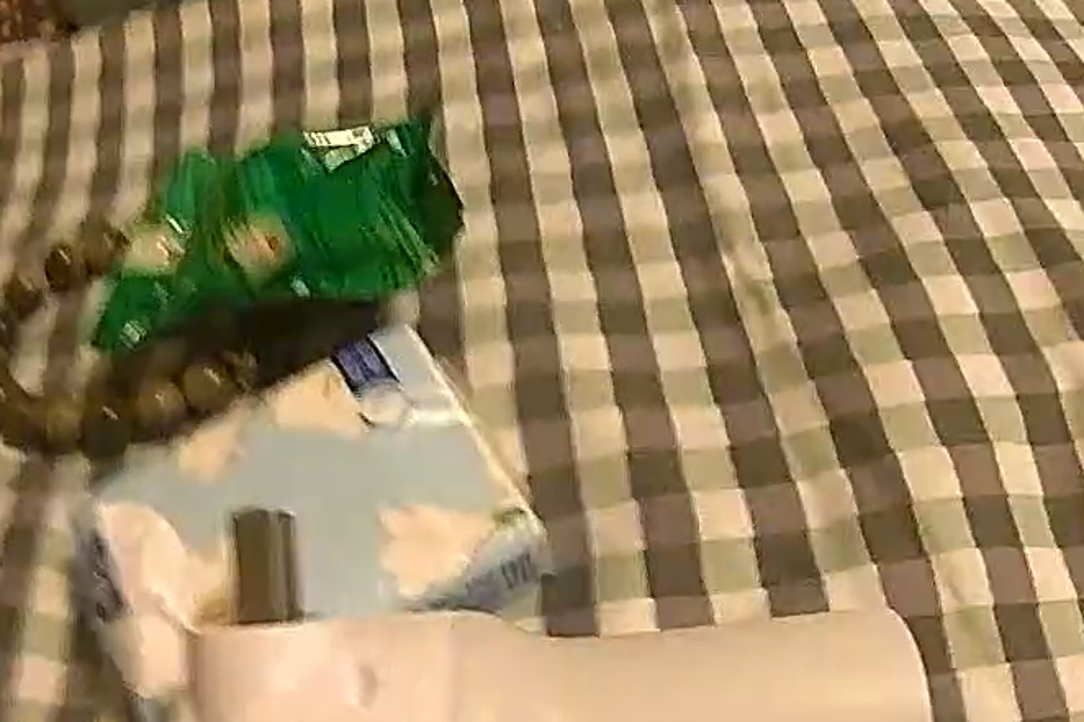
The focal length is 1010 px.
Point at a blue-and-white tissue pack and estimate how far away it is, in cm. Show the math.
Position in the image: (411, 519)
Opposite edges: (101, 637), (489, 443)
Span in pixels = sqrt((489 - 101)^2 + (637 - 443)^2) = 434 px
Physical span: about 7.2 cm
Distance from the camera = focal length * physical span / span in pixels = 1010 * 7.2 / 434 = 16.8 cm
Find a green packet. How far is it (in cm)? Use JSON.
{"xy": [356, 210], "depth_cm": 18.7}
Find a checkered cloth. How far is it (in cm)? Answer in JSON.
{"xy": [1020, 284], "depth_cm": 18.4}
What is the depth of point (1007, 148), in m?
0.203
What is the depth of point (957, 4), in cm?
23.1
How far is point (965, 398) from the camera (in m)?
0.172
